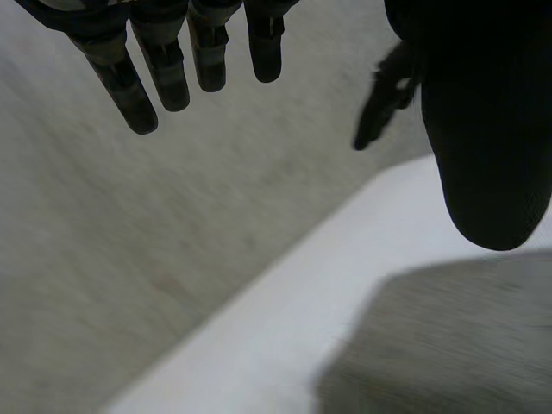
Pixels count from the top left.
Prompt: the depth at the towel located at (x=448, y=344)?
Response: 0.268 meters

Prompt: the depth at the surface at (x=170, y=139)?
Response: 0.669 meters

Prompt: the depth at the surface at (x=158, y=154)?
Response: 0.655 meters

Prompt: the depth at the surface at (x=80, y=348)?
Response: 0.556 meters

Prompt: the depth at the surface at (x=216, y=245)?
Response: 0.685 meters

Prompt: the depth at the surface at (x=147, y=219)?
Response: 0.631 meters

